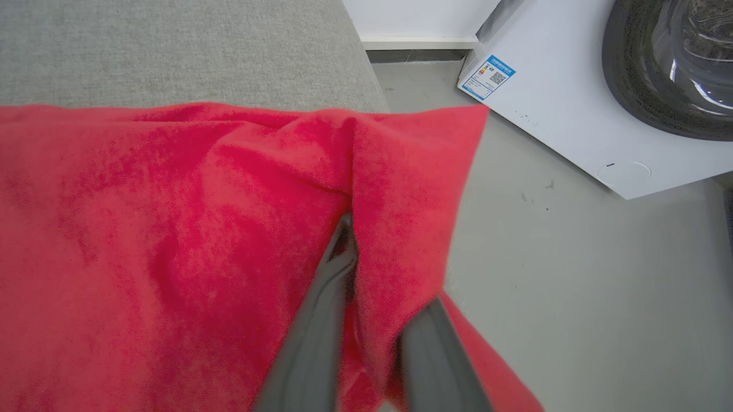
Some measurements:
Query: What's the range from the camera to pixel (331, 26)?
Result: About 8.8 in.
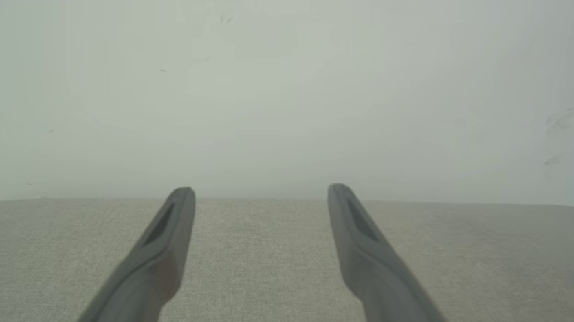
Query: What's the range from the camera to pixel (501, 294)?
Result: About 13.9 in.
